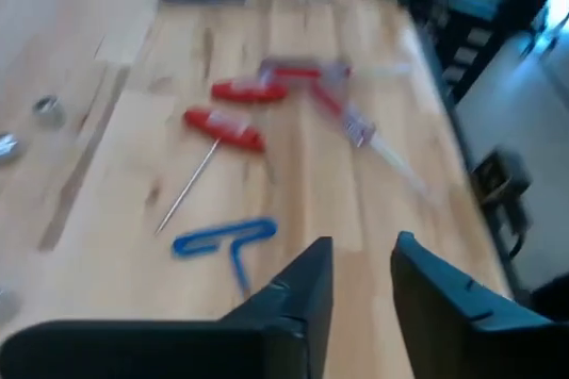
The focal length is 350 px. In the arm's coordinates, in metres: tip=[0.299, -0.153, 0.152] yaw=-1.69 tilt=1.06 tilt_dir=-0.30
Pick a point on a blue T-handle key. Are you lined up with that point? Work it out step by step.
Blue T-handle key: at (238, 262)
Going straight down, the gripper lands at: (274, 366)
Gap right in the image ≈ -0.035 m
Gap up in the image ≈ 0.068 m
Image right, in the arm's axes = (cos(yaw), sin(yaw)) = (cos(-1.69), sin(-1.69)) = (-0.119, -0.993)
Image up, in the arm's axes = (-sin(yaw), cos(yaw)) = (0.993, -0.119)
Move = gap right × image right + gap up × image up = -0.035 × (-0.119, -0.993) + 0.068 × (0.993, -0.119) = (0.072, 0.027) m
New position = tip + move = (0.299, -0.153) + (0.072, 0.027) = (0.371, -0.126) m
Distance to move = √(0.072² + 0.027²) = 0.077 m
Lined up (within 0.02 m)? 0.077 ≥ 0.02, so no
